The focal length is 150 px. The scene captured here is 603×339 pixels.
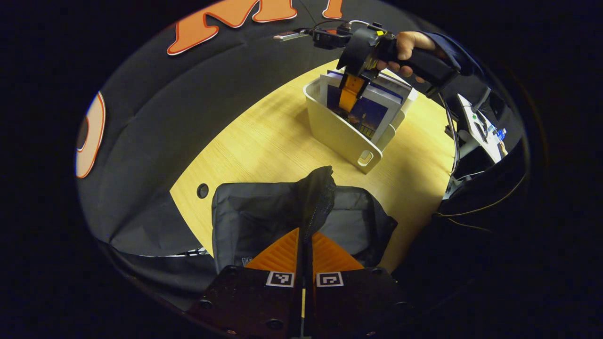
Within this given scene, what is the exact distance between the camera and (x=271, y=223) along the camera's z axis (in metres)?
0.321

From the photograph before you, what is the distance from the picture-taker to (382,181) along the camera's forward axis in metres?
0.388

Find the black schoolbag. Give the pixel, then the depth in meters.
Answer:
(282, 217), 0.330 meters

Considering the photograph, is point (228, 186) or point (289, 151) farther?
point (289, 151)

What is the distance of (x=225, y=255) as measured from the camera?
0.882ft

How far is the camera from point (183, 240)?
52.9 cm

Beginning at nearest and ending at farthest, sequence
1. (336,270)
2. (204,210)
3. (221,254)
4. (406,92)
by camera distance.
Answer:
(336,270)
(406,92)
(221,254)
(204,210)

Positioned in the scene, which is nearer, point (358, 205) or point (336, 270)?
point (336, 270)

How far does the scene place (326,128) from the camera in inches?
13.96

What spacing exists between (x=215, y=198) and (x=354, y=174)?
1.237ft

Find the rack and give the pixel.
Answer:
[344,133]

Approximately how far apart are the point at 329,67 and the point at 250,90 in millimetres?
462

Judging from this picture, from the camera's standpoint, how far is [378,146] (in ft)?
1.273

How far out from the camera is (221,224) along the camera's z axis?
30.1 centimetres

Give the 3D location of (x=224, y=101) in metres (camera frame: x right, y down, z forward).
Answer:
(-0.244, -0.265, 0.393)

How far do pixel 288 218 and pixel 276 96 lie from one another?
0.522 meters

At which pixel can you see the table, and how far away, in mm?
[264, 141], 473 mm

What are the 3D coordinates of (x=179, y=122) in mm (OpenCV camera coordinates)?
(-343, -164, 305)

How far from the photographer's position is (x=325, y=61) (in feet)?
1.923

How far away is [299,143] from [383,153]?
0.268m
